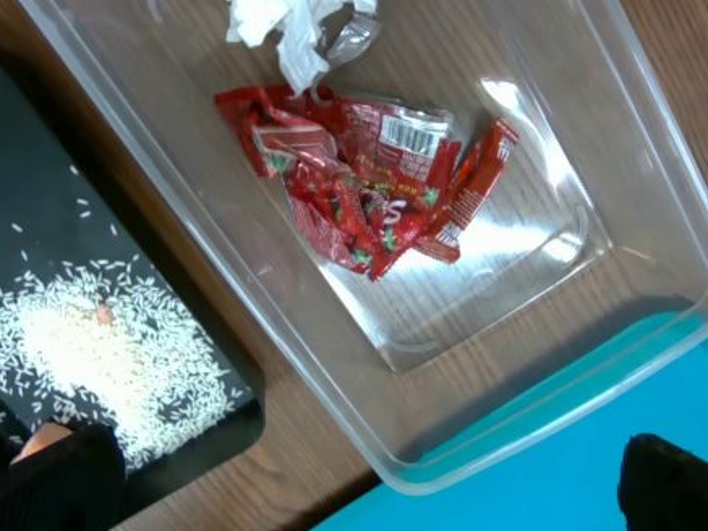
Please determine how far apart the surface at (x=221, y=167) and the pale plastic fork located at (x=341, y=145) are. not in the image
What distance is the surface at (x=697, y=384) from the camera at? 33.5 cm
